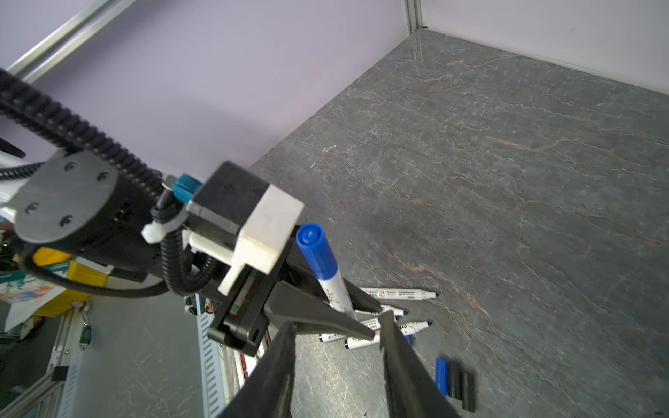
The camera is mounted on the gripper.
**To grasp the blue cap at pixel column 312, row 241, what opening width is needed? In inches, please.**
0.5 inches or so.

**Depth check: which is nearer the camera, the blue cap at pixel column 312, row 241 or the white pen at pixel column 409, row 328?**
The blue cap is closer.

